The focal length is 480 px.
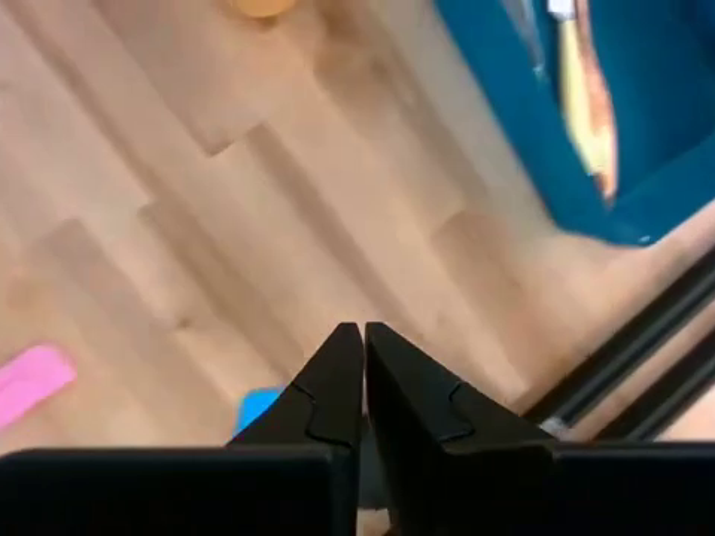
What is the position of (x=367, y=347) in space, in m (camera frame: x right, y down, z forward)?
(0.002, 0.015, 0.093)

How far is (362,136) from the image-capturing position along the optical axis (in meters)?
0.33

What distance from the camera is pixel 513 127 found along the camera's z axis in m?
0.34

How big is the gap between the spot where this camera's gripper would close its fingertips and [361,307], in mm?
222

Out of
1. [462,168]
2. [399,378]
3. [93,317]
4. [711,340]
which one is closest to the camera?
[399,378]

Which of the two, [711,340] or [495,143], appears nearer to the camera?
[495,143]

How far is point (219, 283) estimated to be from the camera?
12.15 inches

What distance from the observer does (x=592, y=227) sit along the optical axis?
0.33 m

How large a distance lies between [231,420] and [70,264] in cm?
14.2

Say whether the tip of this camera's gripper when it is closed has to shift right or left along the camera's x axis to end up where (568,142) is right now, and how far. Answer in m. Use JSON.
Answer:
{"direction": "right", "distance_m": 0.122}

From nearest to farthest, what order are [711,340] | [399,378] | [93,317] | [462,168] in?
[399,378]
[93,317]
[462,168]
[711,340]

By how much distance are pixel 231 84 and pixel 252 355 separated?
176 millimetres

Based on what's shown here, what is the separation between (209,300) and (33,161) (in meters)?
0.14

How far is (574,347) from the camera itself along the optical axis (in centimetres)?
37.2

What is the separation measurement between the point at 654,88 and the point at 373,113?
22.0 centimetres

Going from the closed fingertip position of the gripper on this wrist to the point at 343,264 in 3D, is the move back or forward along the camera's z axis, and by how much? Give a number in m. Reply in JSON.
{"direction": "forward", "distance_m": 0.218}

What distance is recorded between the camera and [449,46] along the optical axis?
33.8cm

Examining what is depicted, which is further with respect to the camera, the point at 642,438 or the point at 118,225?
the point at 642,438

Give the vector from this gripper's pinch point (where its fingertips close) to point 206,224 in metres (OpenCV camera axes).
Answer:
(-0.100, -0.046, 0.195)

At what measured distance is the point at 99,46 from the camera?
0.28 m

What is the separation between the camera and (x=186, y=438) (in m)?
0.31

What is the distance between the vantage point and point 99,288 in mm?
291

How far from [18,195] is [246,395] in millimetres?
187

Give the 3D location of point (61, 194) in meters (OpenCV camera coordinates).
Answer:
(-0.181, -0.045, 0.283)

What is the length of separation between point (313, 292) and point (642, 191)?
0.831ft

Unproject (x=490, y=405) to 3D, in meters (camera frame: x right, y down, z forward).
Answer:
(0.018, 0.019, 0.069)

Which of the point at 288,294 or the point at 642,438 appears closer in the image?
the point at 288,294
